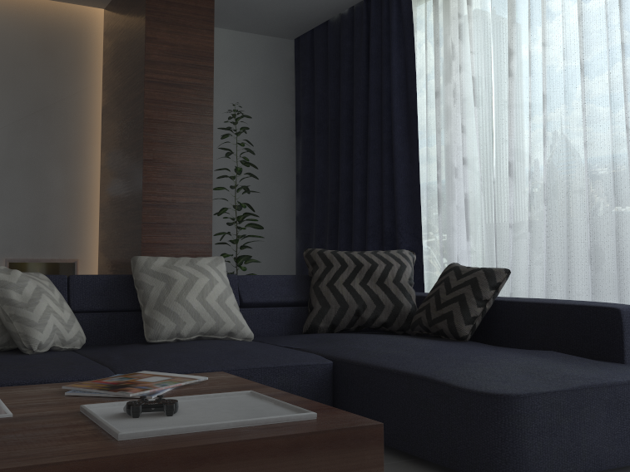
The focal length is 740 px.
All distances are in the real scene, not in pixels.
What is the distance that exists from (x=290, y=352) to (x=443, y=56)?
8.16 feet

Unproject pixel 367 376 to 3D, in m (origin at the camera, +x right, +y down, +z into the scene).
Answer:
(0.19, 0.50, 2.66)

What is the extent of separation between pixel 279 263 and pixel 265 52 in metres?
1.74

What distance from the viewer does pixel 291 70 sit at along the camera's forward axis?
6.11 meters

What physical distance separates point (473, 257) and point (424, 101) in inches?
44.4

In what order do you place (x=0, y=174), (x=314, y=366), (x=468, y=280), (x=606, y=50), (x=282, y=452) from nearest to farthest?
(x=282, y=452), (x=314, y=366), (x=468, y=280), (x=606, y=50), (x=0, y=174)

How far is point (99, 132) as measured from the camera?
213 inches

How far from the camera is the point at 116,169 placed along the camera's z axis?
490cm

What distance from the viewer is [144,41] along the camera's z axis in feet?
14.5

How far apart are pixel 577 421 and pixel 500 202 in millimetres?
2100

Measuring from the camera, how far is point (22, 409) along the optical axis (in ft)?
5.14

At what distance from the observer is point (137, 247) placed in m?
4.41

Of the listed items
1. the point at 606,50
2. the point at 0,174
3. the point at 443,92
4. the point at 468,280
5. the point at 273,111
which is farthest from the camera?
the point at 273,111

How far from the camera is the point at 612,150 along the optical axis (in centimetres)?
353

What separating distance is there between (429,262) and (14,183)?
9.58 ft

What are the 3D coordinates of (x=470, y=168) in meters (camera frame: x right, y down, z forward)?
(0.92, -0.40, 4.37)

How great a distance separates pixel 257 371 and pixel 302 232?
11.0 ft

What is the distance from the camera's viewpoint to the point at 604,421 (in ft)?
7.55

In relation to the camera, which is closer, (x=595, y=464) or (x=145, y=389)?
(x=145, y=389)

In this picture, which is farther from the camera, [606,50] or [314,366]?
[606,50]

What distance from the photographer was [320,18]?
5602 mm

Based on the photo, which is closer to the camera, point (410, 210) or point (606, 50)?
point (606, 50)

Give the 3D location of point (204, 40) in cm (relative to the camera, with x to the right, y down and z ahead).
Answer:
(-70, -125, 460)
